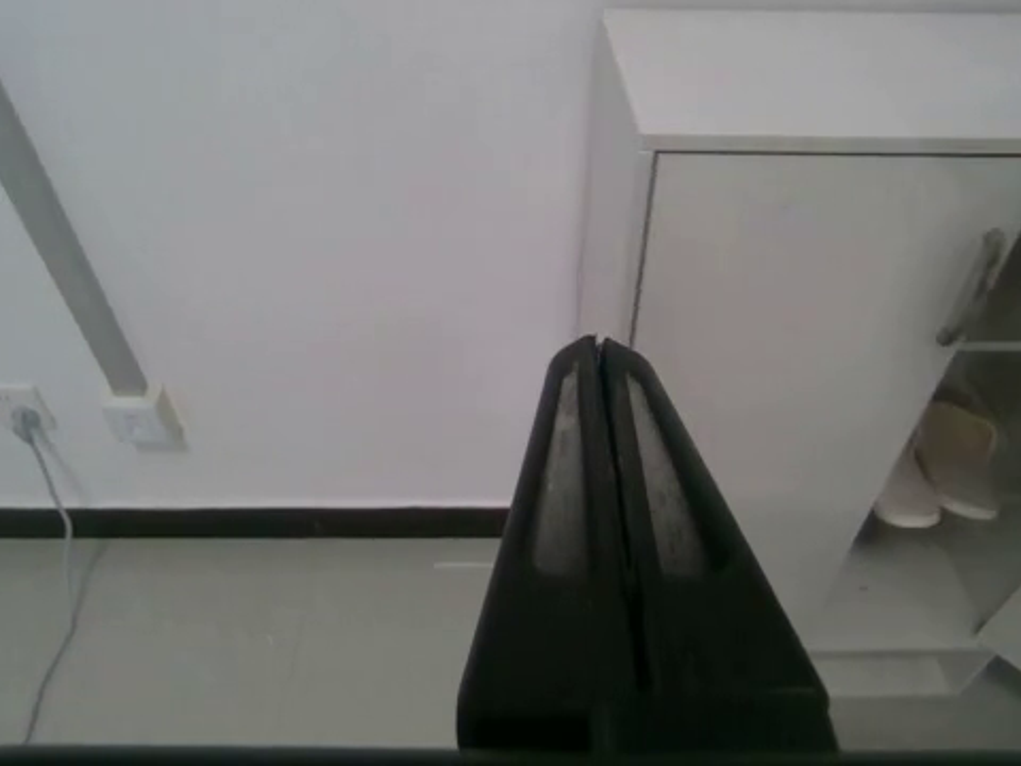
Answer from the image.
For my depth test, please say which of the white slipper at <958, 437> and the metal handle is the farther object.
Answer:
the white slipper
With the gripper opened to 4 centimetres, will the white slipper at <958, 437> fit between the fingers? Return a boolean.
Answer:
false
